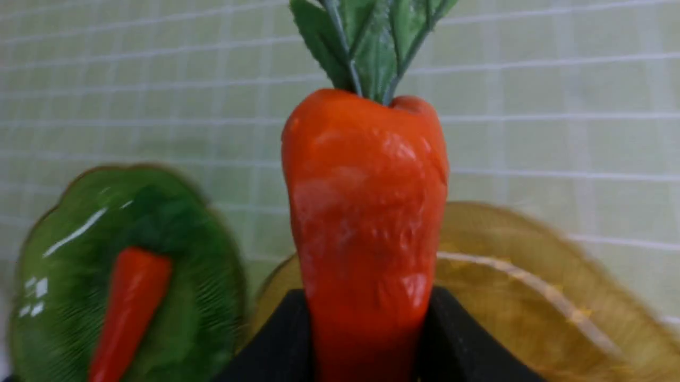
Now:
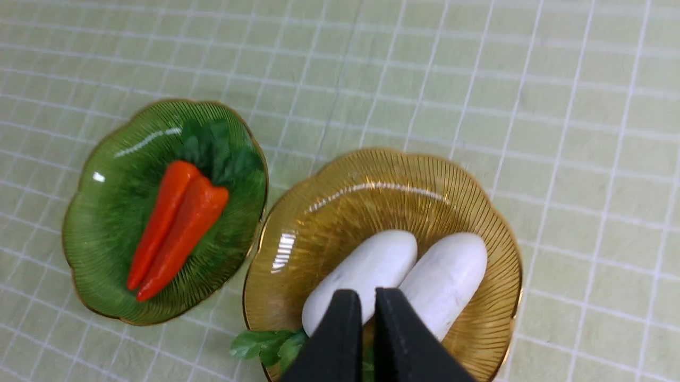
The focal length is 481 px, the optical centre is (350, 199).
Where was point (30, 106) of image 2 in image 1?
out of view
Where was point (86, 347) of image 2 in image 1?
out of view
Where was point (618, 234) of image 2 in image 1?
out of view
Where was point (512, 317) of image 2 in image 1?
out of view
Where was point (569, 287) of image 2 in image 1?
out of view
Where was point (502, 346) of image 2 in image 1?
out of view
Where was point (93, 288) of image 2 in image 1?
out of view
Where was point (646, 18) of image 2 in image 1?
out of view
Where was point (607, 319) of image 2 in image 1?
out of view
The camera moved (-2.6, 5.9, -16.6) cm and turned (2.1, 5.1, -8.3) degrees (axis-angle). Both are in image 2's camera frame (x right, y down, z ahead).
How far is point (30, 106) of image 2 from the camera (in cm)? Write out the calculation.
In image 1: out of view, so can't triangulate
Depth by eye ≈ 67.4 cm
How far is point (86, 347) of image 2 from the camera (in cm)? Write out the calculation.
In image 1: out of view, so can't triangulate
Depth by eye ≈ 52.5 cm
